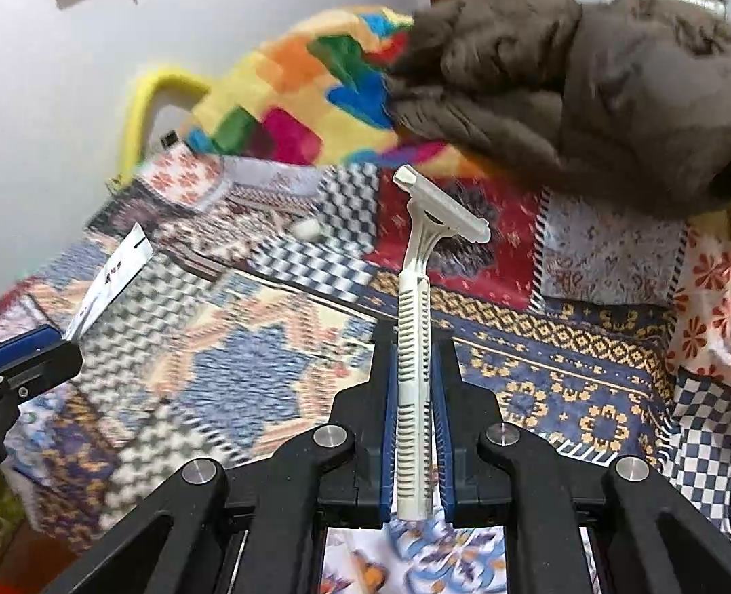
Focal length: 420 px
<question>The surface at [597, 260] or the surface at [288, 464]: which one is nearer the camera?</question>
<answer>Should be the surface at [288, 464].</answer>
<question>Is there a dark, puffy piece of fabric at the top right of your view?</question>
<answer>Yes, a dark brownish, puffy piece of fabric is bunched up there.</answer>
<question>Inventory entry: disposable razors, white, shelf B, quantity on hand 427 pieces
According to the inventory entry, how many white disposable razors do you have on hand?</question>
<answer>427 pieces</answer>
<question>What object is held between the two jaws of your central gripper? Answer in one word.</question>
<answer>Razor</answer>
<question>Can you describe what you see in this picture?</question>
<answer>A black gripper with blue pads holds a white razor upright above a patchwork-patterned cloth, with a colorful fabric and a dark puffy one behind it.</answer>
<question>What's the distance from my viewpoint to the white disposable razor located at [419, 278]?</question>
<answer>Roughly 13.4 centimeters.</answer>
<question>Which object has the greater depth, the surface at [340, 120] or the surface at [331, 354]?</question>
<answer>The surface at [340, 120] is the farther one.</answer>
